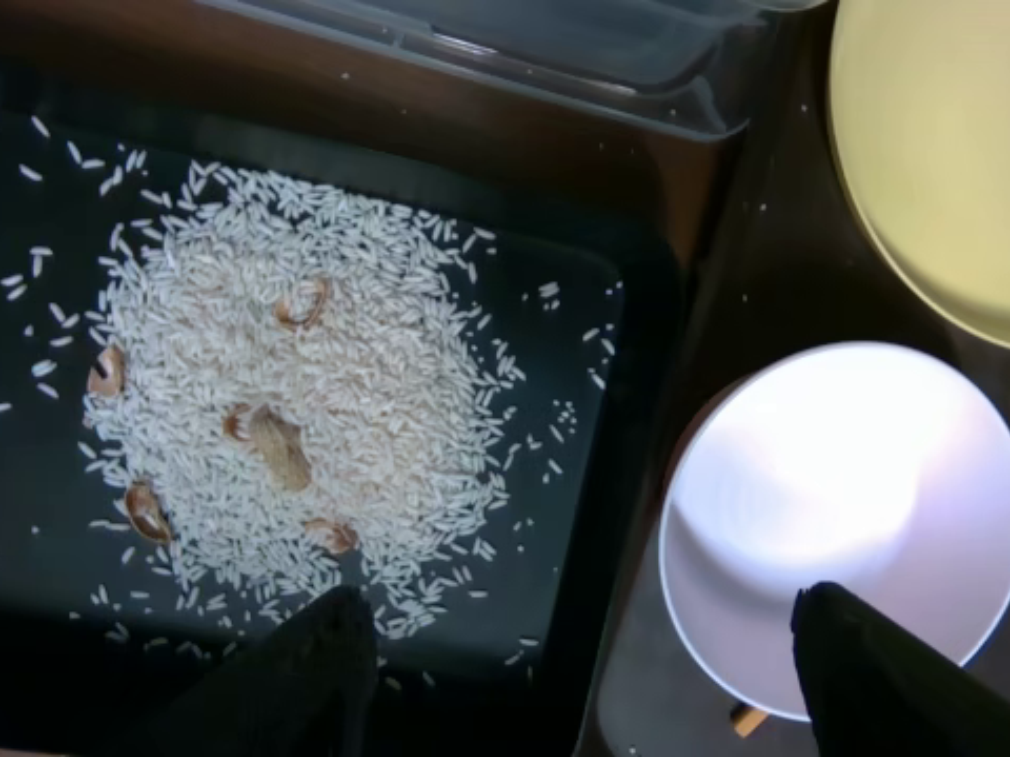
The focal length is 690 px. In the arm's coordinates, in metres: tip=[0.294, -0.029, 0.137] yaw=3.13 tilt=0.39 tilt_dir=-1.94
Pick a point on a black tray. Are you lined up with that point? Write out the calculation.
Black tray: at (19, 682)
Going straight down, the gripper lands at: (517, 439)
Error right in the image ≈ -0.162 m
Error up in the image ≈ -0.079 m
Image right, in the arm's axes = (cos(yaw), sin(yaw)) = (cos(3.13), sin(3.13)) = (-1.000, 0.012)
Image up, in the arm's axes = (-sin(yaw), cos(yaw)) = (-0.012, -1.000)
Move = error right · image right + error up · image up = -0.162 · (-1.000, 0.012) + (-0.079) · (-0.012, -1.000) = (0.163, 0.077) m
Goal = tip + move = (0.294, -0.029) + (0.163, 0.077) = (0.457, 0.048) m
Length of the move = √(0.163² + 0.077²) = 0.180 m
Lined up (within 0.02 m)? 0.180 ≥ 0.02, so no
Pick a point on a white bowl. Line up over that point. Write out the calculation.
White bowl: at (849, 482)
Going straight down, the gripper lands at: (517, 439)
Error right in the image ≈ 0.121 m
Error up in the image ≈ -0.017 m
Image right, in the arm's axes = (cos(yaw), sin(yaw)) = (cos(3.13), sin(3.13)) = (-1.000, 0.012)
Image up, in the arm's axes = (-sin(yaw), cos(yaw)) = (-0.012, -1.000)
Move = error right · image right + error up · image up = 0.121 · (-1.000, 0.012) + (-0.017) · (-0.012, -1.000) = (-0.121, 0.018) m
Goal = tip + move = (0.294, -0.029) + (-0.121, 0.018) = (0.173, -0.011) m
Length of the move = √((-0.121)² + 0.018²) = 0.122 m
Lined up to begin with (within 0.02 m)? 0.122 ≥ 0.02, so no
